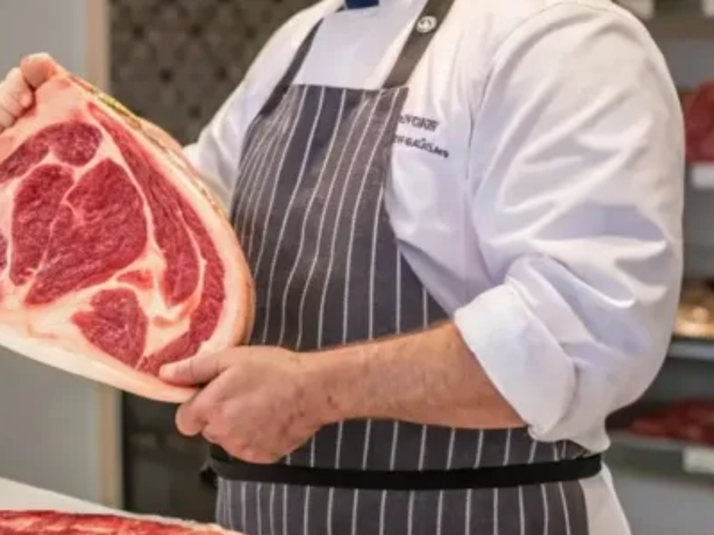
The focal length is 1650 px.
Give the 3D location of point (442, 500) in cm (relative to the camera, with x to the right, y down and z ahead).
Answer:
(9, 26, 186)

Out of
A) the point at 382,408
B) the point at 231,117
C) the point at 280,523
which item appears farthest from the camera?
the point at 231,117

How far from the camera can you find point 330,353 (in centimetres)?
161

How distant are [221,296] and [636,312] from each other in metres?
0.44

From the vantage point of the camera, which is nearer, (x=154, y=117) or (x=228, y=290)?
(x=228, y=290)

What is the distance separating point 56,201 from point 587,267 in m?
0.67

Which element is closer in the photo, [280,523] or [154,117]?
[280,523]

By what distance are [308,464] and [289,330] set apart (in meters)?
0.16

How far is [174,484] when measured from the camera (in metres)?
3.93

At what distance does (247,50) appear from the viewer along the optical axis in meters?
4.00

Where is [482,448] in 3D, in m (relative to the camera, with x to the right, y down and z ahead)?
(0.14, 0.20, 1.87)

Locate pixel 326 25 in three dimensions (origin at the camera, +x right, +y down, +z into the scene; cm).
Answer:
(-4, -32, 215)

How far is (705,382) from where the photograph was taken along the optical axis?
4046mm

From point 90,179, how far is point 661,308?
69cm

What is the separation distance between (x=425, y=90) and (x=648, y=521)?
7.59 feet

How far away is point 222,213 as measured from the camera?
1.85 meters

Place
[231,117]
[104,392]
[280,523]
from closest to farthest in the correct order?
[280,523], [231,117], [104,392]

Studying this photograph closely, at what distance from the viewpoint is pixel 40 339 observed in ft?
5.86

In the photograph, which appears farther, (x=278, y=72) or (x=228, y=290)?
(x=278, y=72)

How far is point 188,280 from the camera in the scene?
5.88 feet

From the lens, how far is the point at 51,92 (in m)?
1.97

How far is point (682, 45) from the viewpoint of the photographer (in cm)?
406

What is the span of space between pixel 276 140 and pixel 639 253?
2.05ft
